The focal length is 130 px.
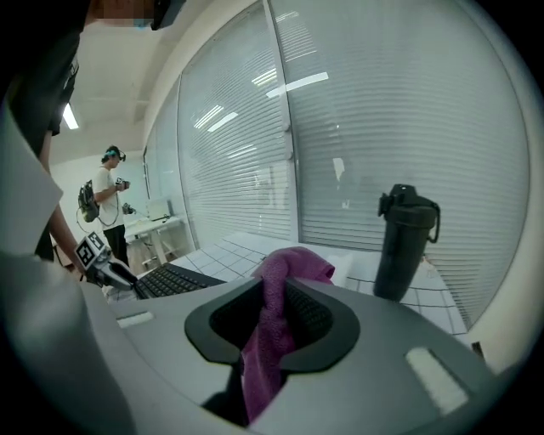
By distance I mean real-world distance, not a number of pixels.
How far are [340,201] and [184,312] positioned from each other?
0.461 metres

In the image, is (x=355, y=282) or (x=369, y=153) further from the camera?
(x=369, y=153)

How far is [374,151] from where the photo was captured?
30.1 cm

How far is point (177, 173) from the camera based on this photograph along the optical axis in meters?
1.061

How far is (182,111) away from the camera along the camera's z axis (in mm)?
845

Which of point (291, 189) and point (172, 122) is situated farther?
point (172, 122)

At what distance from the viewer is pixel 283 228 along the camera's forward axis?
1.825ft

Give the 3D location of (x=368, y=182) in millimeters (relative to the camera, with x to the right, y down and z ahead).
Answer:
(292, -109, 337)

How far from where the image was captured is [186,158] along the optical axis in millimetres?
922

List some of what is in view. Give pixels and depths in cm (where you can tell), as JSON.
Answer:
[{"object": "bottle", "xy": [406, 241]}, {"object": "cloth", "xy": [280, 314], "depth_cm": 9.3}]

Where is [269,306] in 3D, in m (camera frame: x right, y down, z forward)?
(-0.004, 0.074, 0.095)

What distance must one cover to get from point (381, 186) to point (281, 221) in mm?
390

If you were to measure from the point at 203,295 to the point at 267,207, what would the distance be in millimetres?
518

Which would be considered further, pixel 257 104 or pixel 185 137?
pixel 185 137

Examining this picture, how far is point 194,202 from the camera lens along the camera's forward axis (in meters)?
1.005

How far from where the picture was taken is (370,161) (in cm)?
31.6

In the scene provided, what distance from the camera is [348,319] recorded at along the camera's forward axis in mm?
46

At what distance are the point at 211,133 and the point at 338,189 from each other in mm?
795
